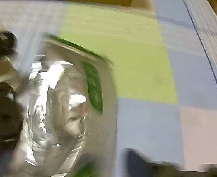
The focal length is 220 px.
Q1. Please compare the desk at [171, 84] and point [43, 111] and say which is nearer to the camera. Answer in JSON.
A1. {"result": "point [43, 111]"}

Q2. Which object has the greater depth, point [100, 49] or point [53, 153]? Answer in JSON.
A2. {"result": "point [100, 49]"}

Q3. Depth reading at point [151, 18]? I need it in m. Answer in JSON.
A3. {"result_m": 0.341}

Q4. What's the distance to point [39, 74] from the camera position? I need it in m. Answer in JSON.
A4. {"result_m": 0.141}

